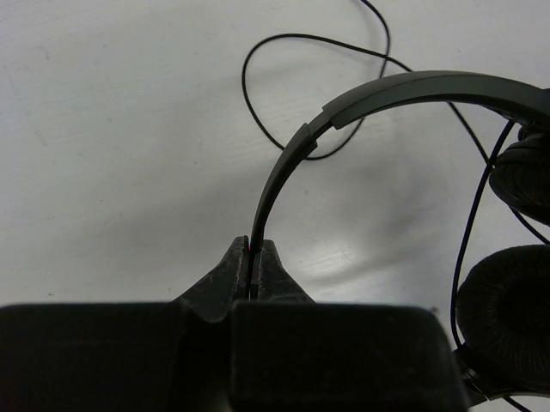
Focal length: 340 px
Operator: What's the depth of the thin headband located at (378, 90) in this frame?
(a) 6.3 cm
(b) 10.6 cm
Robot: (b) 10.6 cm
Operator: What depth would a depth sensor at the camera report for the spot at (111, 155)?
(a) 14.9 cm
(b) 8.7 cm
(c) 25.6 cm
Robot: (c) 25.6 cm
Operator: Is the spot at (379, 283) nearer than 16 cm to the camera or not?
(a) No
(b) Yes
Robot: (a) No
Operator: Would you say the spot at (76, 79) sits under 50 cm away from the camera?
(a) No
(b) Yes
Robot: (b) Yes
